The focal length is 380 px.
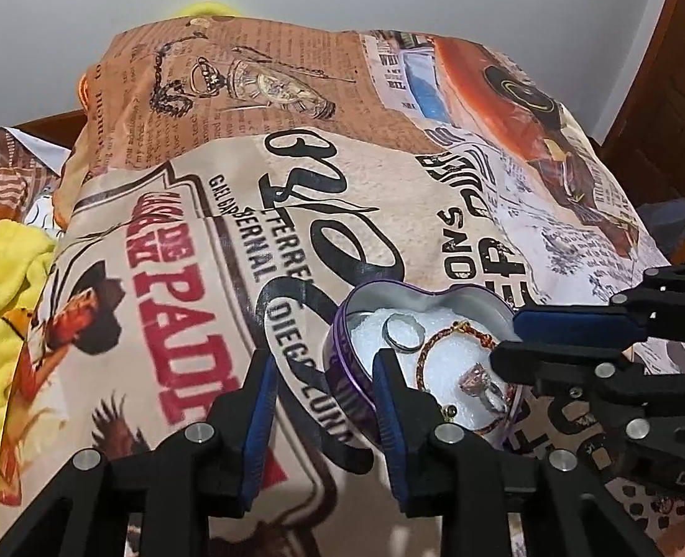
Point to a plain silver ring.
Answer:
(400, 331)

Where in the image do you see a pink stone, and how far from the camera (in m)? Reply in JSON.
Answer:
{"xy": [481, 386], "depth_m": 0.168}

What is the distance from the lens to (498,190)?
336mm

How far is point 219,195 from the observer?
27.9 centimetres

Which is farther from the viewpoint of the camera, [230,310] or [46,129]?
[46,129]

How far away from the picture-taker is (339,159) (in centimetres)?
29.2

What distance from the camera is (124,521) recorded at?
0.197ft

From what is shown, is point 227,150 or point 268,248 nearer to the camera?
point 268,248

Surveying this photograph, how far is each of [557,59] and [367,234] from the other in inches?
71.06

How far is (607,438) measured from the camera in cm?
8.4

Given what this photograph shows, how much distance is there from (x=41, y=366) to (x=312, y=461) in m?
0.150

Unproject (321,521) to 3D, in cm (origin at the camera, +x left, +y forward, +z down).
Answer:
(0.7, 12.8, 9.6)

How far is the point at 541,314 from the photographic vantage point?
0.144 metres

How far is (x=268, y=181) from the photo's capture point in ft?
0.891

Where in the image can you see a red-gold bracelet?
(442, 336)

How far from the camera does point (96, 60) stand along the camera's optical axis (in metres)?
0.904

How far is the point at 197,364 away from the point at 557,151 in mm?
574

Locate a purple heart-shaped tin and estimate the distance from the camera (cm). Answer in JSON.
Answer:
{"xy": [343, 362], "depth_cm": 16.2}

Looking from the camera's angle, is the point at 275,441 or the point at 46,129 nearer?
the point at 275,441

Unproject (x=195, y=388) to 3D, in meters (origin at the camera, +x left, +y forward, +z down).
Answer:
(0.062, 0.150, 0.047)

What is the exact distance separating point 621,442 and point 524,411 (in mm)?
111
